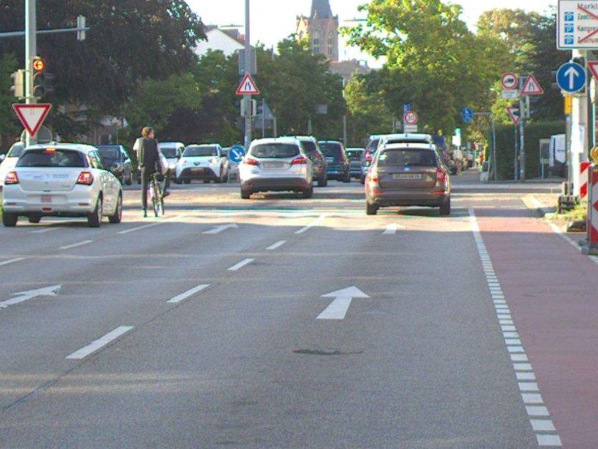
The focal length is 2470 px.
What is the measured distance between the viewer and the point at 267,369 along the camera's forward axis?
54.4 feet

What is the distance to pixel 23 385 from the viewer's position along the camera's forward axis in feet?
50.7

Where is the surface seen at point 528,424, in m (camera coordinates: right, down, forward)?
(1.24, 1.07, 13.34)

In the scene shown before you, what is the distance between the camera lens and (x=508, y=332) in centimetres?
1983

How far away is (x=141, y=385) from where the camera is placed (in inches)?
610

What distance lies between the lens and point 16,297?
23965mm

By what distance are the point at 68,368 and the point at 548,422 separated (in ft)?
13.8

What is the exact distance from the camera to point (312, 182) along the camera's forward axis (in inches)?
2393

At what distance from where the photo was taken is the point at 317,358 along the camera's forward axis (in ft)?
56.9

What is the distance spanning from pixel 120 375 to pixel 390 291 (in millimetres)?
9325

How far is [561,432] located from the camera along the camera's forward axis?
13027 mm

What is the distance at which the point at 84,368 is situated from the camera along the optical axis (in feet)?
54.3

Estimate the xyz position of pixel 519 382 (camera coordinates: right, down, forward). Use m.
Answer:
(1.40, 0.99, 15.62)

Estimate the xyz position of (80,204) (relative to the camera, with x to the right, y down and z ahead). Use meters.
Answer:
(-3.86, -0.35, 43.80)
